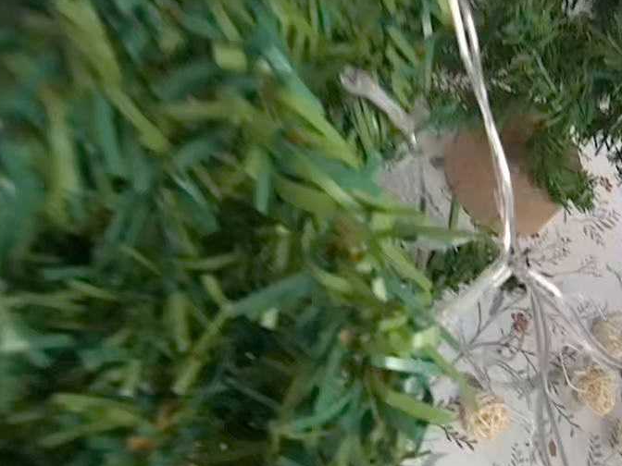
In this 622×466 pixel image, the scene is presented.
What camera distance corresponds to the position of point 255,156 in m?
0.11

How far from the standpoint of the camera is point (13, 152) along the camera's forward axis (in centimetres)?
11.1

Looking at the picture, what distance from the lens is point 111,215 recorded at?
120 millimetres

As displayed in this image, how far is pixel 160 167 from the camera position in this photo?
11.4 cm

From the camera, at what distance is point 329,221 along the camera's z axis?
0.361ft

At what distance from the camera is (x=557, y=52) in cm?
34.2

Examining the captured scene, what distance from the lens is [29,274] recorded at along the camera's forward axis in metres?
0.12

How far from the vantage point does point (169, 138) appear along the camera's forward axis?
0.11 metres
